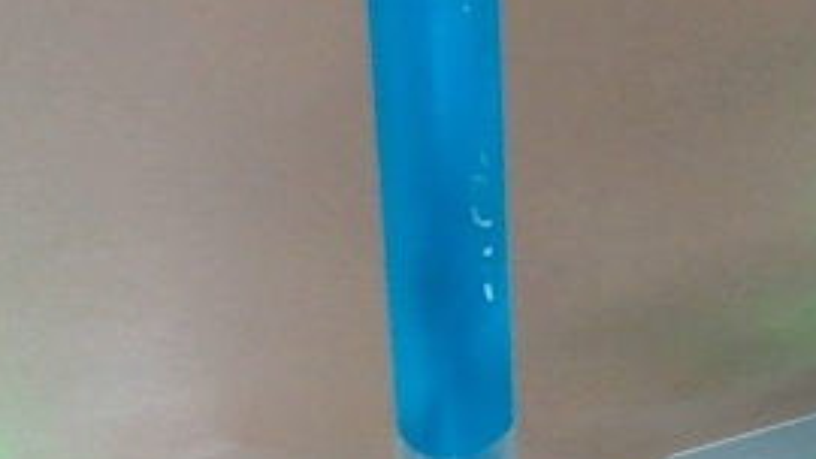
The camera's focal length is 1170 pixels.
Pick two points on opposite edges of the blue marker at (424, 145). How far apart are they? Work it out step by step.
True span ≈ 1.4 cm
Endpoints: (378, 147), (502, 142)
Apparent span = √((502 − 378)² + (147 − 142)²) = 124 px
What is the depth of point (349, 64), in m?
0.380
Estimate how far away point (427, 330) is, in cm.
14.2
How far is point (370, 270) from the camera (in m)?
0.523
